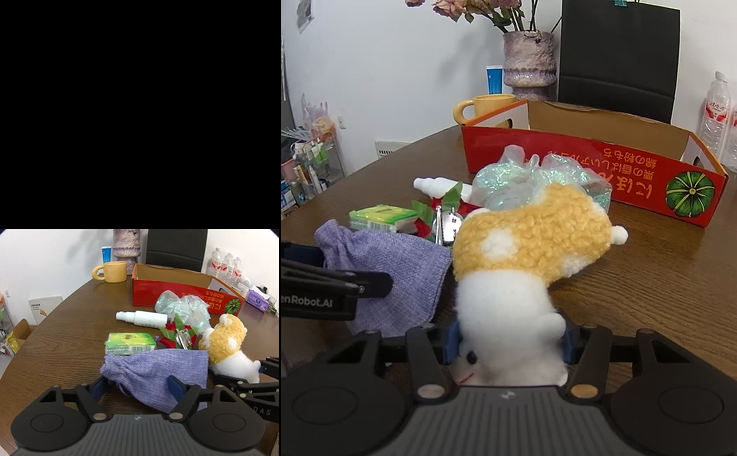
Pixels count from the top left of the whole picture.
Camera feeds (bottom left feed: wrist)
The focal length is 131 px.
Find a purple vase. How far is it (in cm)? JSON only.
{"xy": [126, 246], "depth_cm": 44.1}
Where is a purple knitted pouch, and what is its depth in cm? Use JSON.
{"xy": [153, 368], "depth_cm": 14.3}
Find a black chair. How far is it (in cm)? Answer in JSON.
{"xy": [175, 248], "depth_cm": 42.1}
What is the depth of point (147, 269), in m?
0.436
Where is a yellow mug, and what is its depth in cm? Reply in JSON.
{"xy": [113, 271], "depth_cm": 42.8}
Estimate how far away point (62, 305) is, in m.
0.326
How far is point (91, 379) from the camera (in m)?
0.165
